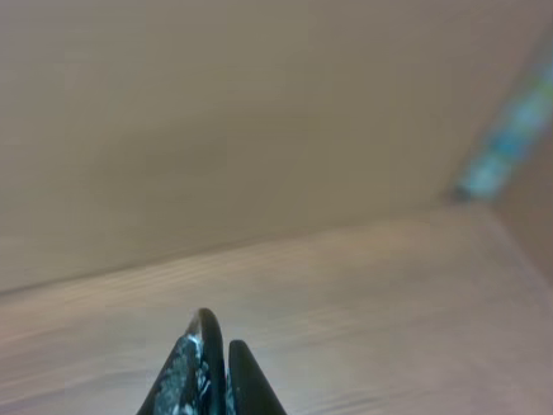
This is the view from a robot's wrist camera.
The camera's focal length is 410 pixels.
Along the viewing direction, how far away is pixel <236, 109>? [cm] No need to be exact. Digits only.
45
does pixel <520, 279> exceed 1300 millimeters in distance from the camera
no
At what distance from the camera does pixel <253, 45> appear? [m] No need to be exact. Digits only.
0.40
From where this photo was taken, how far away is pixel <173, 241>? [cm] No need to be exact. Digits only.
60
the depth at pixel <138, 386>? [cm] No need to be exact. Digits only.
51
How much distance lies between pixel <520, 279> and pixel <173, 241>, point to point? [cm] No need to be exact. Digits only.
52
